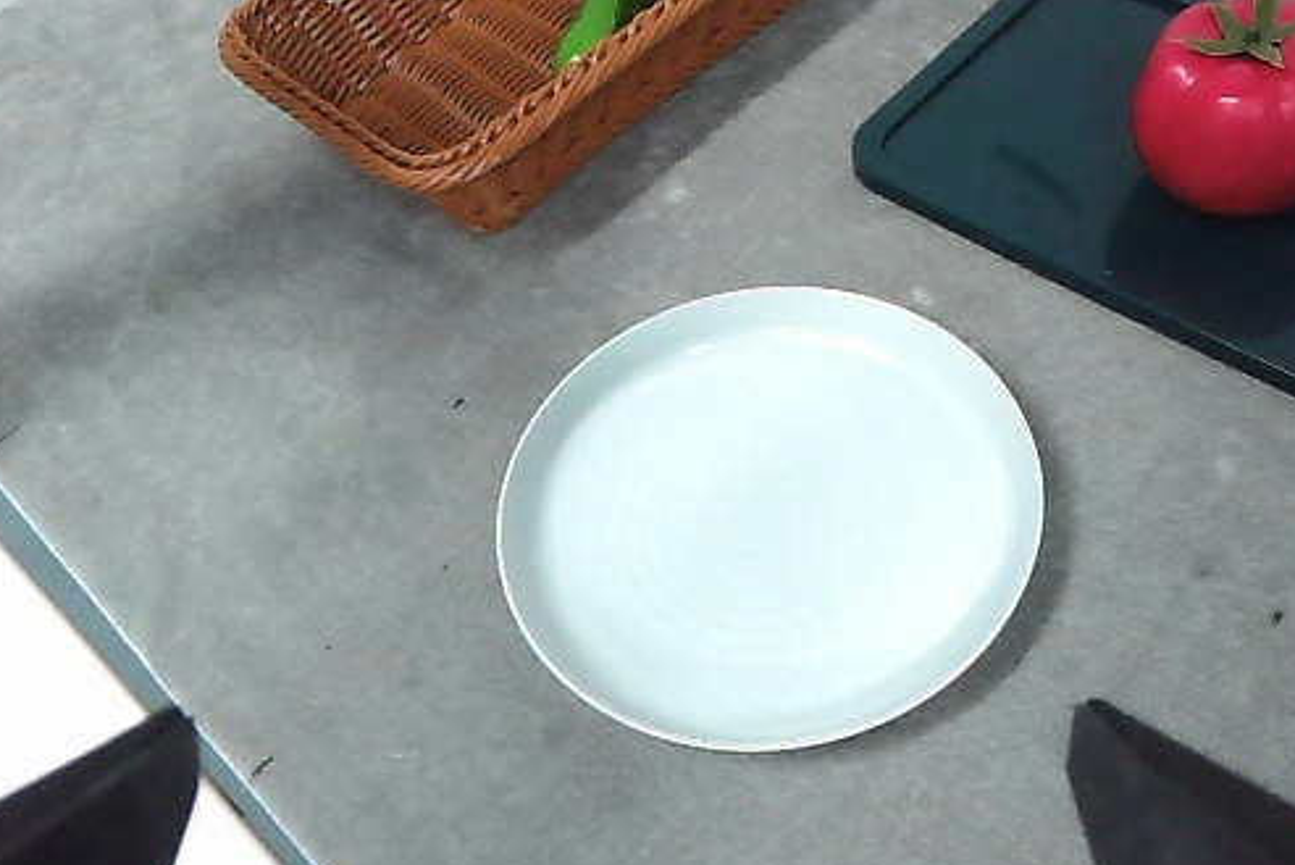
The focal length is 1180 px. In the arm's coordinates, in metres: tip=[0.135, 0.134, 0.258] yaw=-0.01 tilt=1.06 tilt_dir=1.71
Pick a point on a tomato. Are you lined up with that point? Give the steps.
Tomato: at (1262, 90)
Where the gripper would land if it went straight down: below the picture
Gap right in the picture: about 0.171 m
Gap up in the picture: about 0.289 m
Picture right, in the arm's axes = (cos(yaw), sin(yaw)) = (cos(-0.01), sin(-0.01)) = (1.000, -0.010)
Picture up, in the arm's axes = (-sin(yaw), cos(yaw)) = (0.010, 1.000)
Move = gap right * picture right + gap up * picture up = 0.171 * (1.000, -0.010) + 0.289 * (0.010, 1.000) = (0.174, 0.287) m
New position = tip + move = (0.135, 0.134) + (0.174, 0.287) = (0.309, 0.421) m
Length of the move = sqrt(0.174^2 + 0.287^2) = 0.336 m
Lined up (within 0.02 m)? 0.336 >= 0.02, so no
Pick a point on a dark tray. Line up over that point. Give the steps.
Dark tray: at (1007, 143)
Where the gripper would land if it went straight down: below the picture
Gap right in the picture: about 0.101 m
Gap up in the picture: about 0.352 m
Picture right, in the arm's axes = (cos(yaw), sin(yaw)) = (cos(-0.01), sin(-0.01)) = (1.000, -0.010)
Picture up, in the arm's axes = (-sin(yaw), cos(yaw)) = (0.010, 1.000)
Move = gap right * picture right + gap up * picture up = 0.101 * (1.000, -0.010) + 0.352 * (0.010, 1.000) = (0.105, 0.351) m
New position = tip + move = (0.135, 0.134) + (0.105, 0.351) = (0.240, 0.485) m
Length of the move = sqrt(0.105^2 + 0.351^2) = 0.366 m
Lined up before moving (within 0.02 m)? 0.366 >= 0.02, so no
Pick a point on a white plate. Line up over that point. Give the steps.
White plate: at (773, 514)
Where the gripper would land if it went straight down: below the picture
Gap right in the picture: about -0.008 m
Gap up in the picture: about 0.188 m
Picture right, in the arm's axes = (cos(yaw), sin(yaw)) = (cos(-0.01), sin(-0.01)) = (1.000, -0.010)
Picture up, in the arm's axes = (-sin(yaw), cos(yaw)) = (0.010, 1.000)
Move = gap right * picture right + gap up * picture up = -0.008 * (1.000, -0.010) + 0.188 * (0.010, 1.000) = (-0.006, 0.188) m
New position = tip + move = (0.135, 0.134) + (-0.006, 0.188) = (0.129, 0.322) m
Length of the move = sqrt((-0.006)^2 + 0.188^2) = 0.188 m
Lined up before moving (within 0.02 m)? 0.188 >= 0.02, so no
